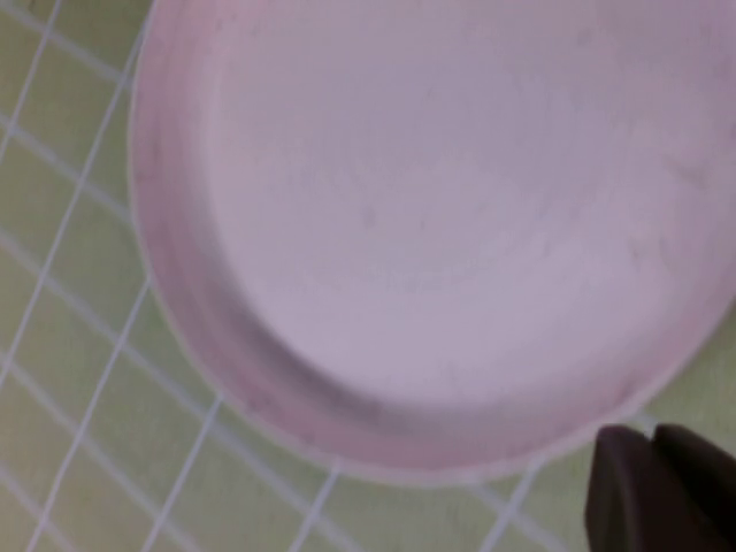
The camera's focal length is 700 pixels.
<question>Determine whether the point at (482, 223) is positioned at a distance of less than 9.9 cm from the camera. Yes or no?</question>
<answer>No.</answer>
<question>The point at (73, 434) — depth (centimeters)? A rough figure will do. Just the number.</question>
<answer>27</answer>
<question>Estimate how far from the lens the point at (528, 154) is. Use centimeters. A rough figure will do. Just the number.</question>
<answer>19</answer>
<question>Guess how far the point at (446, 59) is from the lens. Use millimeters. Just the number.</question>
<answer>204</answer>
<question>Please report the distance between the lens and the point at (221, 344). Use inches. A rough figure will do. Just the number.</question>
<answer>9</answer>
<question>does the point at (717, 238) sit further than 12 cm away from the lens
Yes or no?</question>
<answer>Yes.</answer>
